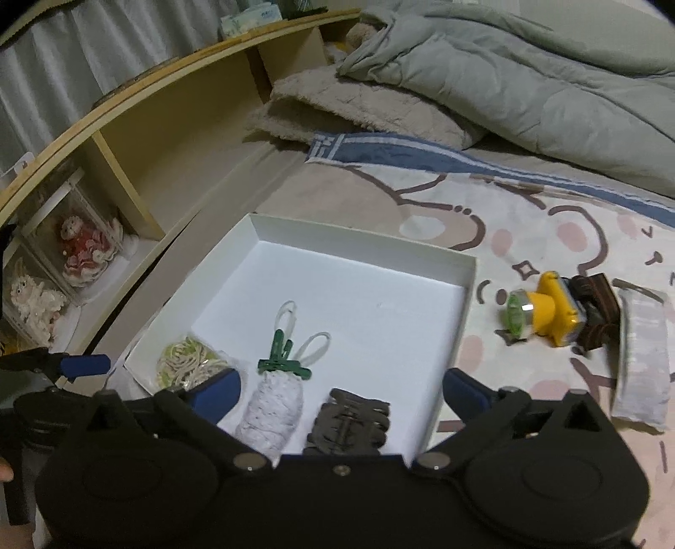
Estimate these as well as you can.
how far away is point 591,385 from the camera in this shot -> 22.7 cm
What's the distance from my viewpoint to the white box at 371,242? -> 37.1 cm
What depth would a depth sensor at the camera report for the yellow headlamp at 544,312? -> 26.4 cm
